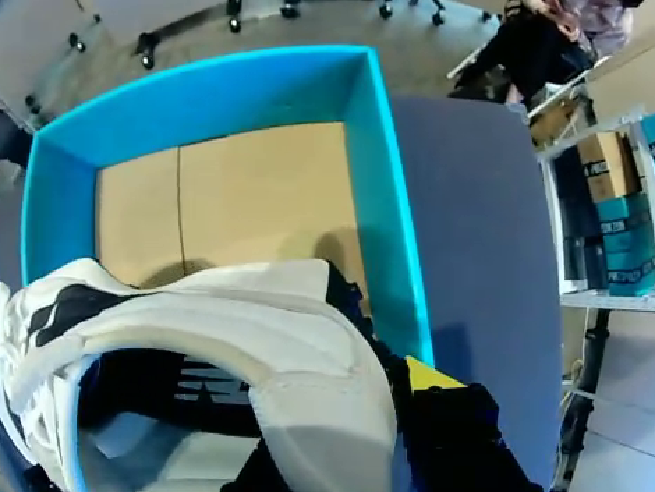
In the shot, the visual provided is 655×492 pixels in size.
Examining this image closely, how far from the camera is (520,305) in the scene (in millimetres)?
352

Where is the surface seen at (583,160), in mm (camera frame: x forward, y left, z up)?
(857, -1063, 382)

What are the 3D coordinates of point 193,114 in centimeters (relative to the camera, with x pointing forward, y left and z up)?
(27.1, 15.1, 13.8)

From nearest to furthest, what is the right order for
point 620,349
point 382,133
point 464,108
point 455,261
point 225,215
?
point 382,133, point 225,215, point 455,261, point 464,108, point 620,349

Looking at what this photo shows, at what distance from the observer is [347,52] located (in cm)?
21.4

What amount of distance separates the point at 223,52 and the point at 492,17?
1.74 m

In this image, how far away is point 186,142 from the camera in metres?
0.32

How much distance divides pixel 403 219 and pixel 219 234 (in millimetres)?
215

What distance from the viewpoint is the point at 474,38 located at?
132.1cm

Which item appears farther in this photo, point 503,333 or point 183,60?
point 183,60

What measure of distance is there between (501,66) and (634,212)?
2.810 ft

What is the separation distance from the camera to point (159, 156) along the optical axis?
32.1cm

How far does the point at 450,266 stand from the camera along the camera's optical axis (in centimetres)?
34.9

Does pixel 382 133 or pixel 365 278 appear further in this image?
pixel 365 278

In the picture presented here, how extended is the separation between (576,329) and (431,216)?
5.419ft

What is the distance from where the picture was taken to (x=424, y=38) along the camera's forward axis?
1279 mm

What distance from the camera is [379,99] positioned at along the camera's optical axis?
21.1 centimetres

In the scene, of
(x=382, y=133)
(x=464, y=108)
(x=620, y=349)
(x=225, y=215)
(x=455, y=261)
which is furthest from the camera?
(x=620, y=349)

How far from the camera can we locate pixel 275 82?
0.820ft

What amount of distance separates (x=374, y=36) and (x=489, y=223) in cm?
138.7

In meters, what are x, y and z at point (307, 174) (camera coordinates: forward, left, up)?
(0.336, 0.025, 0.082)

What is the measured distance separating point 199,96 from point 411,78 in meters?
1.32

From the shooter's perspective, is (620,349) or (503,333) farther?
(620,349)
